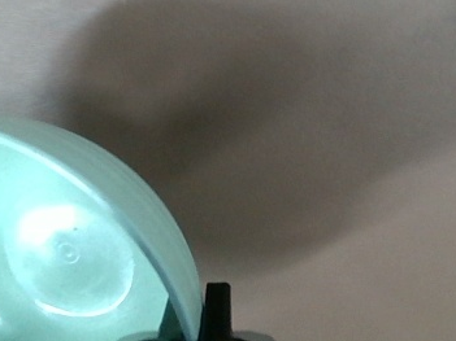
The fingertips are 6.3 centimetres off the tabletop.
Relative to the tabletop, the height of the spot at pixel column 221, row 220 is 0.0 centimetres.
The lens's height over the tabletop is 18.9 centimetres.
